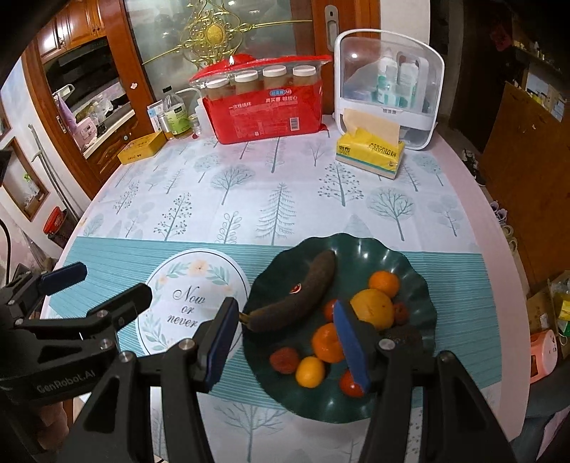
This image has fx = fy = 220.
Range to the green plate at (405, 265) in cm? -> 26.2 centimeters
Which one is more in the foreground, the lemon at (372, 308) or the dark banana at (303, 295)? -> the lemon
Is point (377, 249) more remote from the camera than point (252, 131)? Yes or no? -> no
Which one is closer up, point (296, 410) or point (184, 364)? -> point (184, 364)
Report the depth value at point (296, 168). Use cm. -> 43.7 centimeters
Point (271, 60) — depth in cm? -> 36.0 centimeters
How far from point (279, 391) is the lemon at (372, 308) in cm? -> 13.5 centimeters
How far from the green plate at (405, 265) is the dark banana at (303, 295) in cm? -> 14.6 centimeters
